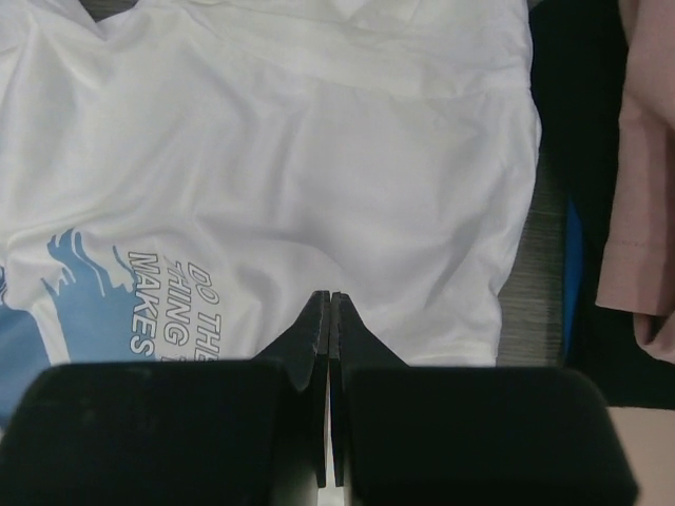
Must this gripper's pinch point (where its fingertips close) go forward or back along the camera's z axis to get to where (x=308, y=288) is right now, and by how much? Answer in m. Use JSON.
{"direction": "forward", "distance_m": 0.052}

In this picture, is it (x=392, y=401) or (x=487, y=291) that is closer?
(x=392, y=401)

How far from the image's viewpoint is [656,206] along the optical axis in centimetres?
15.3

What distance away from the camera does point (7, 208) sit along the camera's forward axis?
200 mm

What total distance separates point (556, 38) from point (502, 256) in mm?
98

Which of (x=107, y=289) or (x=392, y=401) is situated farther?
(x=107, y=289)

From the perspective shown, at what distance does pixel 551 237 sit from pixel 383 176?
9.2 centimetres

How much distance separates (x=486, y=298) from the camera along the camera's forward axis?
192 mm

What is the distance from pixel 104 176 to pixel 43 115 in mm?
41

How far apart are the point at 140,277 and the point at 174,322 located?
0.091 feet

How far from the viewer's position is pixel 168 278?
205mm

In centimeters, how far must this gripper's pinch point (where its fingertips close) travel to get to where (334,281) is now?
5.3

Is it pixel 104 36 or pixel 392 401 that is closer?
pixel 392 401

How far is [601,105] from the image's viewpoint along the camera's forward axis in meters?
0.170

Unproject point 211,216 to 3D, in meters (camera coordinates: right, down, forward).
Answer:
(-0.063, -0.018, 0.202)

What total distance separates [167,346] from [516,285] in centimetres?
18.1

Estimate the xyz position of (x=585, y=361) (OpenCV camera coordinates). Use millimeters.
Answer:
(116, 51, 193)

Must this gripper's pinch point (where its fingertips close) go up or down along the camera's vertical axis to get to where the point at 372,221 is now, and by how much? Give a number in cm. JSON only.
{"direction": "up", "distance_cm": 3.3}

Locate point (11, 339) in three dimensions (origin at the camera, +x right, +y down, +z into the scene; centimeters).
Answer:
(-16.6, 4.4, 20.7)

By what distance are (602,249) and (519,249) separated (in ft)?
0.146

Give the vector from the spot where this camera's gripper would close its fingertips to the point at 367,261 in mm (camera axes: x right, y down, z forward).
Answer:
(17, -13, 54)

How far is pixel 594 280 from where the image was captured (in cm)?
17.6

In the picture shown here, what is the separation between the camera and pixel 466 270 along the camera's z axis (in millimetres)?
196

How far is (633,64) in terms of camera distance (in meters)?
0.152

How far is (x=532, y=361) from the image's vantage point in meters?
0.216
